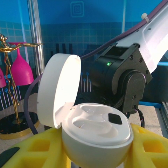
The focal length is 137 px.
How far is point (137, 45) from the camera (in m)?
0.182
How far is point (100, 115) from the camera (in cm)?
9.0
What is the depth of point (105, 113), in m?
0.093
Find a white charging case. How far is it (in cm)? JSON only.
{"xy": [97, 134], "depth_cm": 7.3}
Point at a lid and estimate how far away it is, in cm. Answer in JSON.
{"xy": [58, 89], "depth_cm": 8.0}
